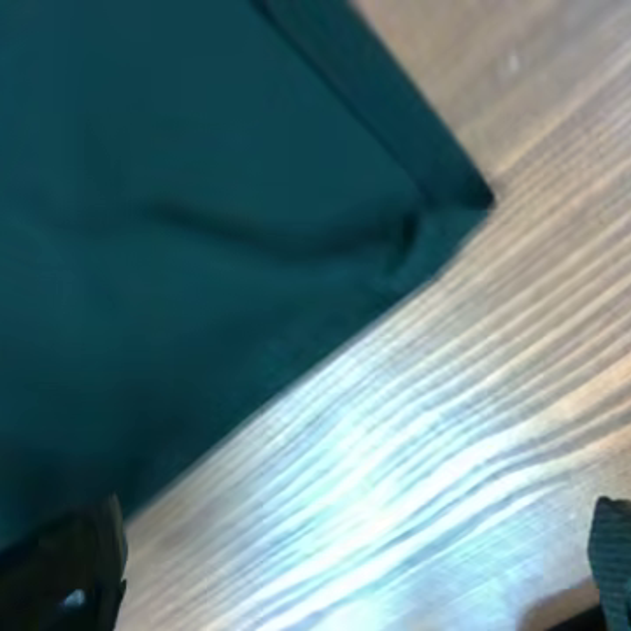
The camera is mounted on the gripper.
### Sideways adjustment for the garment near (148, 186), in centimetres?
Left 10.8 centimetres.

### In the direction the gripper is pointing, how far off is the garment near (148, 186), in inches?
Roughly 7.9 inches.

